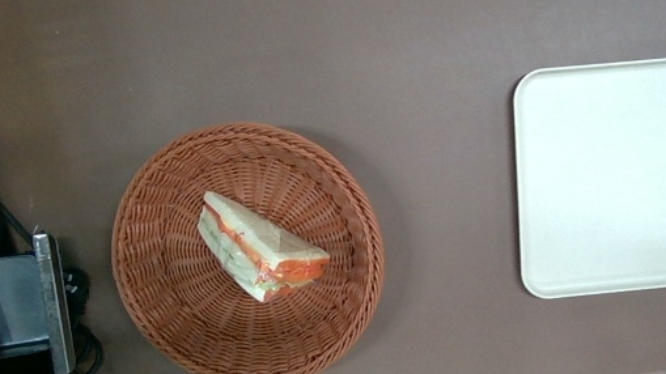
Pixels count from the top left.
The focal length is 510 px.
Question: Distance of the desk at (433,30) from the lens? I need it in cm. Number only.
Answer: 55.9

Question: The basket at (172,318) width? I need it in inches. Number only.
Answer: 11.5

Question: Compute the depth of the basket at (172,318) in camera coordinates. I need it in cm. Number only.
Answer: 58.5

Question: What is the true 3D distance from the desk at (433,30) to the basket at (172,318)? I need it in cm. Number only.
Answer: 44.1

